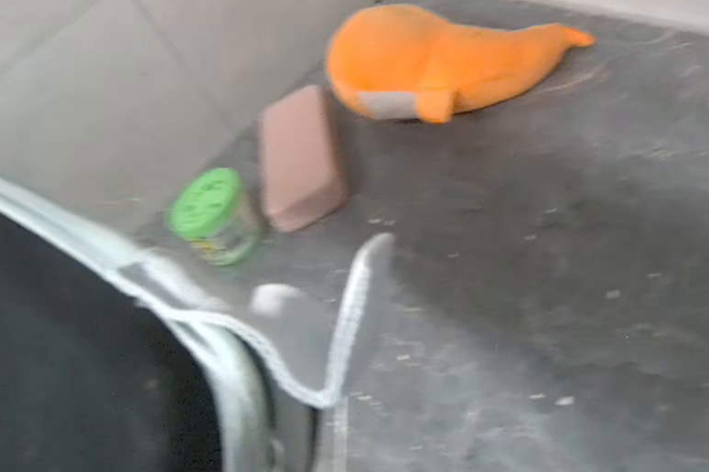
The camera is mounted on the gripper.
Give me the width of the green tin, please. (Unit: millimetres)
77 mm

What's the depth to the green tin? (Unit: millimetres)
516 mm

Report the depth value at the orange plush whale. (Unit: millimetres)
506 mm

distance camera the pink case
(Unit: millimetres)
545 mm

